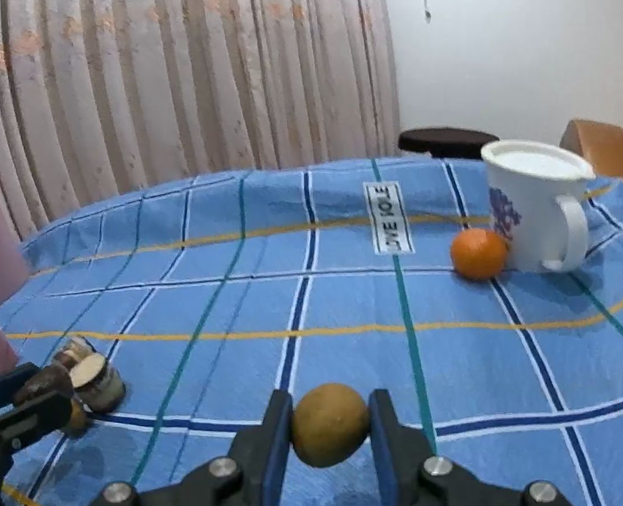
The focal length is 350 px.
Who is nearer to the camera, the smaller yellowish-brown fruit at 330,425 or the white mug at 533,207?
smaller yellowish-brown fruit
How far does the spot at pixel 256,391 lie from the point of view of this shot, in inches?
7.5
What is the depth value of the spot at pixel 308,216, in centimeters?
37.1
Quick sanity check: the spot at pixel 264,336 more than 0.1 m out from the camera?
yep
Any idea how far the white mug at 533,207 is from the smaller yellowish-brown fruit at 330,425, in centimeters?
23.1
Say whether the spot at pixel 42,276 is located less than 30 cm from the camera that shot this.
nope
